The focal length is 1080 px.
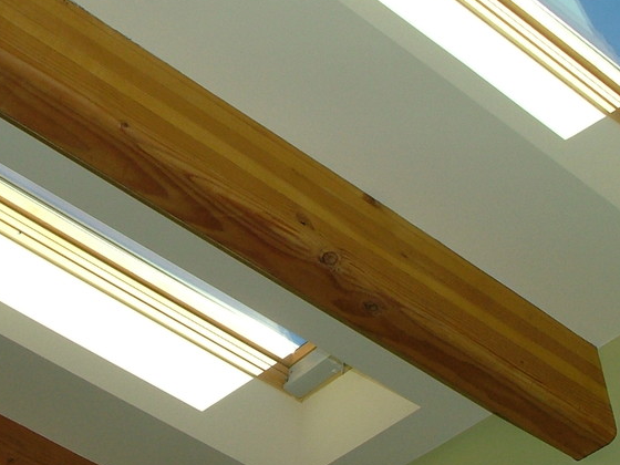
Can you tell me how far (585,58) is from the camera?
2314mm

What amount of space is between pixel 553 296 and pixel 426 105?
63 centimetres

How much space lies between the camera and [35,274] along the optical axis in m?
2.95

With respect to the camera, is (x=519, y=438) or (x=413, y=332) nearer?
(x=413, y=332)

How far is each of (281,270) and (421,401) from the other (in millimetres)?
802

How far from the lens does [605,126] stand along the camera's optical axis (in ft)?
7.68

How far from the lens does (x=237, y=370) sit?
3154mm

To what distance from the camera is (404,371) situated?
2.69 m

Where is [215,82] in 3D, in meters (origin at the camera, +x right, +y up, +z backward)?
(-0.19, 0.30, -2.16)

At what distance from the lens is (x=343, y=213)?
2.26 meters

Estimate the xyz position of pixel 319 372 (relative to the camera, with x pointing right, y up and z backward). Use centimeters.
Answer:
(3, -40, -307)

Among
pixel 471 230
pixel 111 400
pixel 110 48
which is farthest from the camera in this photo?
pixel 111 400

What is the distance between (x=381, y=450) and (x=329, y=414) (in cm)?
21

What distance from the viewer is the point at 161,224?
243 centimetres

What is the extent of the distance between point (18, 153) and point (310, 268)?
26.9 inches

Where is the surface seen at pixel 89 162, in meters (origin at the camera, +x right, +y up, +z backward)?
(-0.41, 0.13, -1.98)

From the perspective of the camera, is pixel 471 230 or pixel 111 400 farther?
pixel 111 400

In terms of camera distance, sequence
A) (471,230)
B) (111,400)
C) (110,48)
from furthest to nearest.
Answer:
(111,400) → (471,230) → (110,48)

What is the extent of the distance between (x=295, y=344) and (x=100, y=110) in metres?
1.29

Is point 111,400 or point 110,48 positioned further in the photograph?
point 111,400

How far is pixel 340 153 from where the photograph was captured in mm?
2284

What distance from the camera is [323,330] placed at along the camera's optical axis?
266 centimetres

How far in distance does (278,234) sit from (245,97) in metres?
0.30
